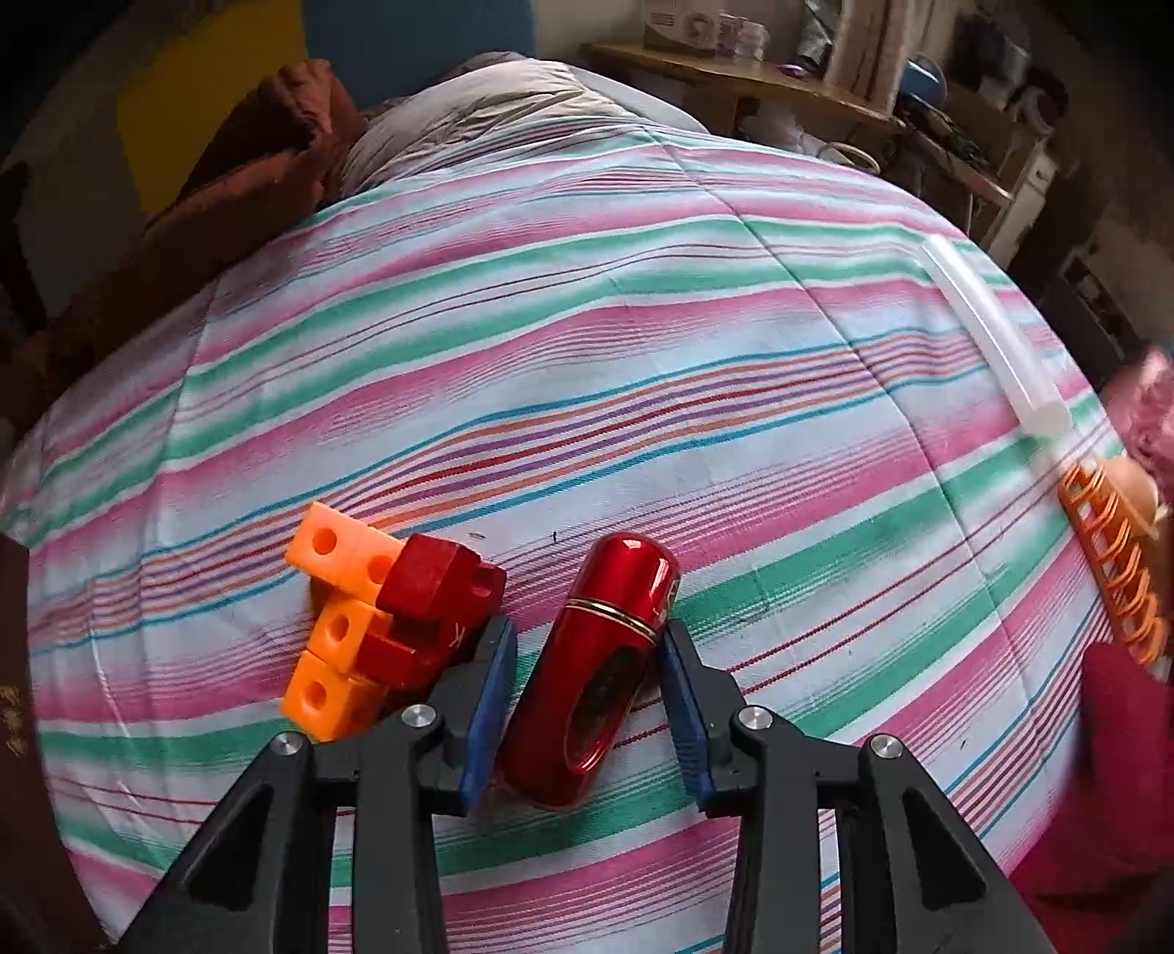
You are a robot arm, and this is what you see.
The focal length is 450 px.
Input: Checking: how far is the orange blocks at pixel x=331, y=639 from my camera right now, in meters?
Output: About 0.101 meters.
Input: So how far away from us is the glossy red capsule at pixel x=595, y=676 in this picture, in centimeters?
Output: About 9.6 centimeters.
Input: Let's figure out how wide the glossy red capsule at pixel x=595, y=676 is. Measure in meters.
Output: About 0.024 meters.
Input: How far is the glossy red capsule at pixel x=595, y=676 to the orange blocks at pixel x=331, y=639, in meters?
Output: About 0.069 meters.
